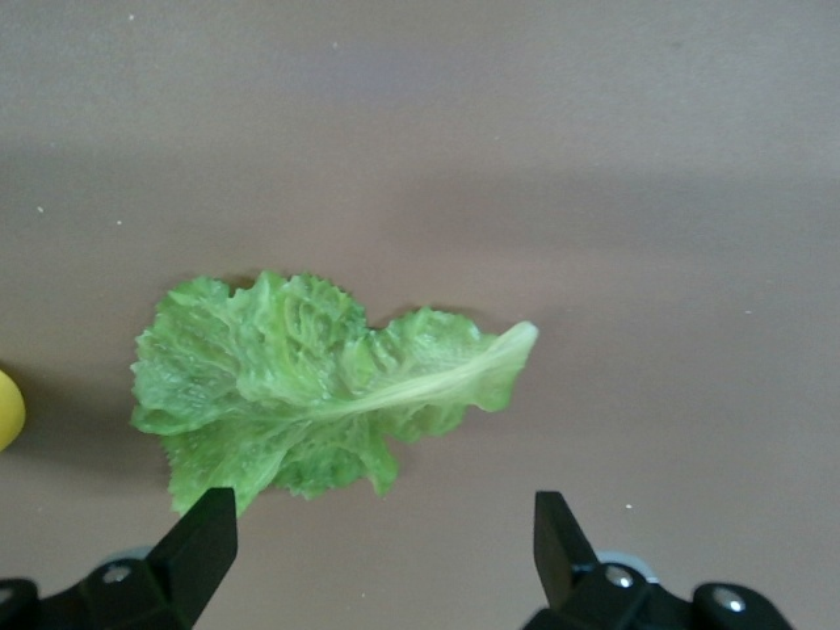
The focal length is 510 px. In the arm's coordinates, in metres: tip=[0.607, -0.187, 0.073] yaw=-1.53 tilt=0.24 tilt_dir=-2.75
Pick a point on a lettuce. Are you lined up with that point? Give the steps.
Lettuce: at (269, 386)
Where the gripper would land: (385, 418)
Offset right in the image ≈ -0.045 m
Offset up in the image ≈ 0.019 m
Image right, in the arm's axes = (cos(yaw), sin(yaw)) = (cos(-1.53), sin(-1.53)) = (0.041, -0.999)
Image up, in the arm's axes = (-sin(yaw), cos(yaw)) = (0.999, 0.041)
Move = offset right × image right + offset up × image up = -0.045 × (0.041, -0.999) + 0.019 × (0.999, 0.041) = (0.017, 0.046) m
Target = tip + move = (0.607, -0.187) + (0.017, 0.046) = (0.624, -0.141) m
Distance to move = √(0.017² + 0.046²) = 0.049 m
Lined up (within 0.02 m)? 0.049 ≥ 0.02, so no
